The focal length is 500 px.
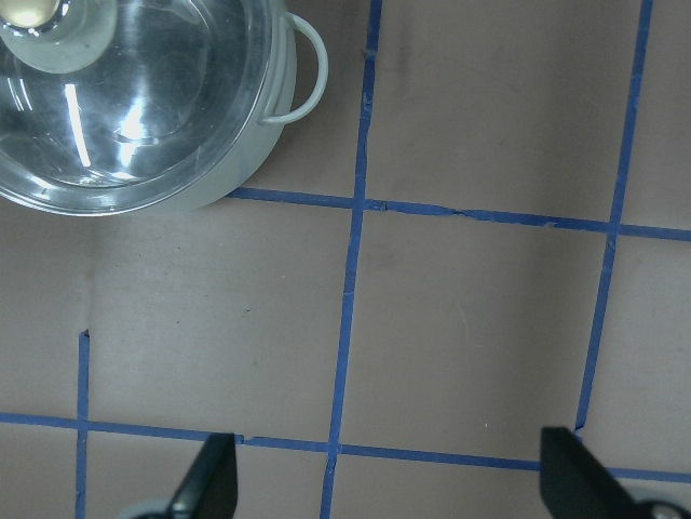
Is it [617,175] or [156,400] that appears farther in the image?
[156,400]

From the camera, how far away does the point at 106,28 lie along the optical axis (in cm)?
27.8

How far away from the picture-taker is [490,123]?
0.449m

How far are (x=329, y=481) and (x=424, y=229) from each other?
26.4 centimetres

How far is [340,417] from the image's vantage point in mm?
487

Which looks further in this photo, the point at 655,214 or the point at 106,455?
the point at 106,455

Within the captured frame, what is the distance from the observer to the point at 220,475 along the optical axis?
129 millimetres

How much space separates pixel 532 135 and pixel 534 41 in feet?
0.265

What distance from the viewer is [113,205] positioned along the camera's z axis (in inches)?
13.02

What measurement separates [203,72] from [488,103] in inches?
9.60

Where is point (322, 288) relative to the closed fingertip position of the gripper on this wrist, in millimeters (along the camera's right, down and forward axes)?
(-36, -31, 310)

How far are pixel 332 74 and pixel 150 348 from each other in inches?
12.03

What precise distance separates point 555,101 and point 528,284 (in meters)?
0.167

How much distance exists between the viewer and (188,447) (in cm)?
49.2

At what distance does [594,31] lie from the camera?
0.438m

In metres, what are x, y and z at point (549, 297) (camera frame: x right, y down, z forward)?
(0.188, 0.036, 0.470)

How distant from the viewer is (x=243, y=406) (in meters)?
0.486

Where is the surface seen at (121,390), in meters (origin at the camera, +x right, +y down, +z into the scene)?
(-0.219, 0.127, 0.485)

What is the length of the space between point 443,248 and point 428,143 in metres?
0.096

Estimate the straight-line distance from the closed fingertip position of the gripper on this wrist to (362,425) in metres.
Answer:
0.344

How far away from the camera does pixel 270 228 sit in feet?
1.519

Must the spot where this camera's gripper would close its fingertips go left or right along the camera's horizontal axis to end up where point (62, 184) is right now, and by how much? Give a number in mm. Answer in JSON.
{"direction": "left", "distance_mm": 204}

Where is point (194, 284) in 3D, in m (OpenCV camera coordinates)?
(-0.143, 0.024, 0.471)

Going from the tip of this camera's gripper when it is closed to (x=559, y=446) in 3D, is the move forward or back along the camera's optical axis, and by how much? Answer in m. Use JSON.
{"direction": "back", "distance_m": 0.028}
